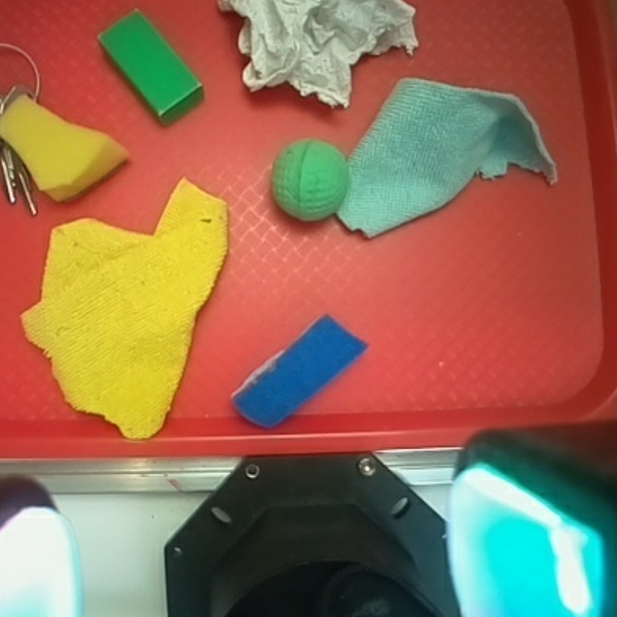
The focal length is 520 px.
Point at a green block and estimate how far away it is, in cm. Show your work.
Location: (149, 65)
Edges: (117, 23), (186, 110)
Size in the image = √((186 - 117)² + (110 - 23)²) = 111 px
True size ≈ 6.3 cm
Distance from the camera = focal length · true size / size in the image = 520 · 6.3 / 111 = 29.5 cm
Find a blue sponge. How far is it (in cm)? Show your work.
Location: (297, 369)
Edges: (244, 417), (348, 331)
Size in the image = √((348 - 244)² + (417 - 331)²) = 135 px
True size ≈ 7.0 cm
Distance from the camera = focal length · true size / size in the image = 520 · 7.0 / 135 = 27.0 cm
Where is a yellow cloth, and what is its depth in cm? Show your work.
Location: (124, 306)
Edges: (44, 268), (196, 323)
Size in the image = √((196 - 44)² + (323 - 268)²) = 162 px
True size ≈ 8.9 cm
Distance from the camera = focal length · true size / size in the image = 520 · 8.9 / 162 = 28.6 cm
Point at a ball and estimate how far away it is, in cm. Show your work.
Location: (310, 179)
Edges: (310, 140), (310, 220)
Size in the image = 220 - 140 = 80 px
True size ≈ 4.0 cm
Distance from the camera = focal length · true size / size in the image = 520 · 4.0 / 80 = 26.0 cm
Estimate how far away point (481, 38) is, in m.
0.298
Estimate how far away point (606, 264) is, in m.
0.290
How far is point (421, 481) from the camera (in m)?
0.284
